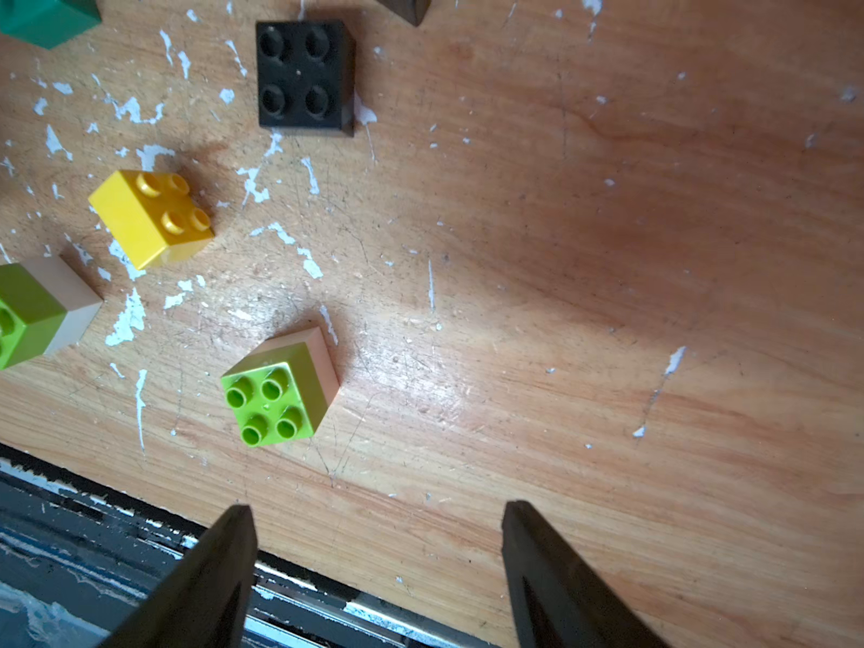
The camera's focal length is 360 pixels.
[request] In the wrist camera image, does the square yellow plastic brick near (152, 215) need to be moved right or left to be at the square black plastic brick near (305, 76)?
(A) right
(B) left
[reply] (A) right
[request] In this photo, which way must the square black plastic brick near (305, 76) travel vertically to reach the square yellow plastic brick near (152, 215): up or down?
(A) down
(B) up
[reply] (A) down
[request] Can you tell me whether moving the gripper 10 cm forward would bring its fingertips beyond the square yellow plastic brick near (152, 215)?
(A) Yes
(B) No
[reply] (A) Yes
